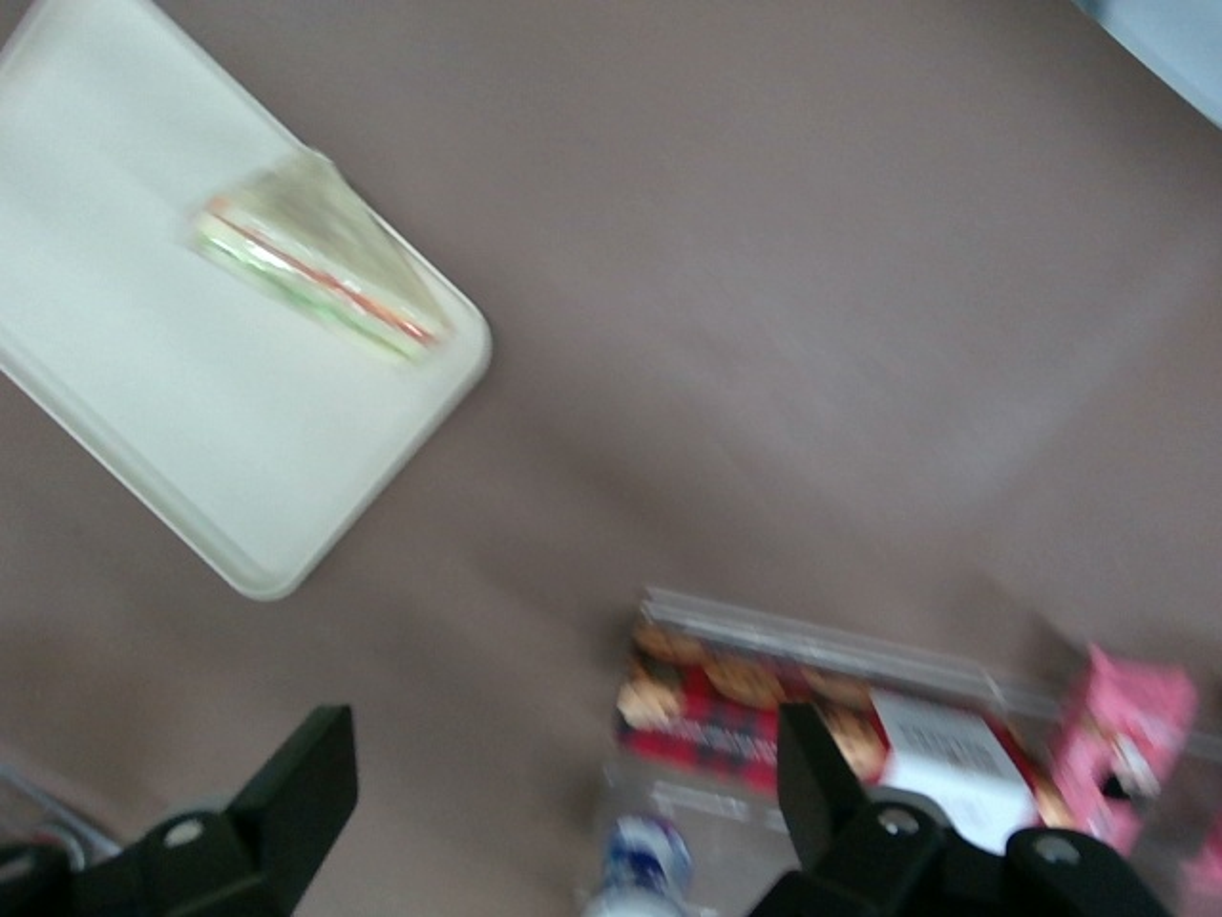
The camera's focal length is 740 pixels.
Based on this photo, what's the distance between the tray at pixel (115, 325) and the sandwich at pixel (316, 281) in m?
About 0.204 meters
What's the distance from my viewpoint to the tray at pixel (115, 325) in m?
About 0.518 meters
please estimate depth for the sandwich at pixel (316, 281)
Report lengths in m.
About 0.425 meters
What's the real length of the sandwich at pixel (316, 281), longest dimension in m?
About 0.138 meters
